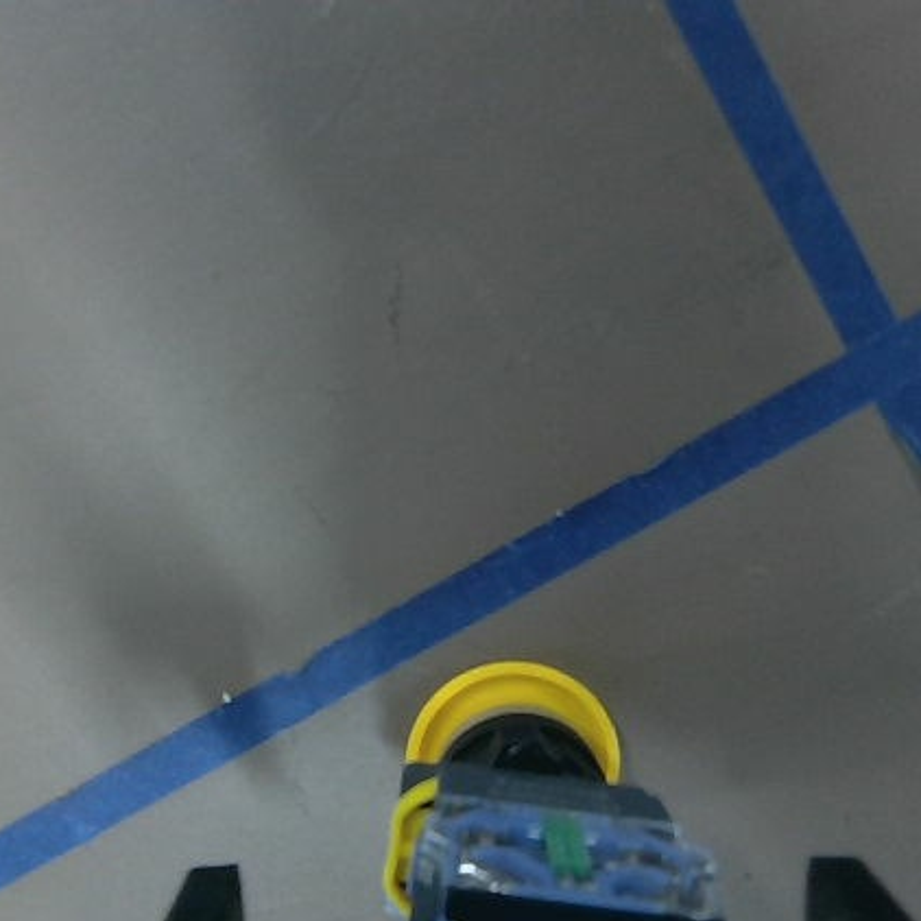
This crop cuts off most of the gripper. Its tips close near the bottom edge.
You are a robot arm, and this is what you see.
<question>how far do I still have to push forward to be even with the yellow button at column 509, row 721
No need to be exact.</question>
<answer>Along the gripper's pointing direction, the yellow button at column 509, row 721 lies ahead of the fingertips by 1 cm.</answer>
